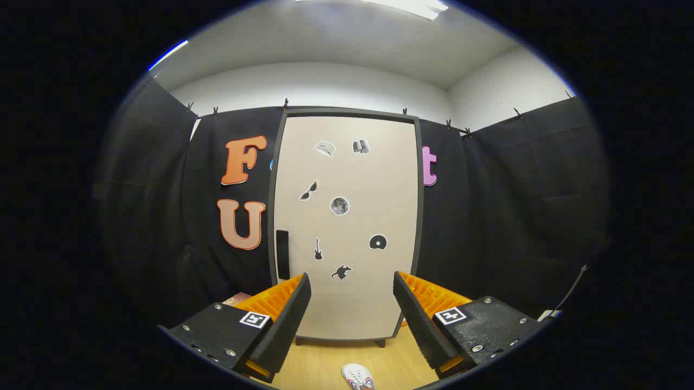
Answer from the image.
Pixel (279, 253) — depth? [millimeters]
356
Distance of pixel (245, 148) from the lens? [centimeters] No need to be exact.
82
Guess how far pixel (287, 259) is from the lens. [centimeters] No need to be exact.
36
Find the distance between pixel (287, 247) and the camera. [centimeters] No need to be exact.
36
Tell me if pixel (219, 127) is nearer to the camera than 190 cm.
Yes.
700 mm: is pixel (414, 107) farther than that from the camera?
Yes.
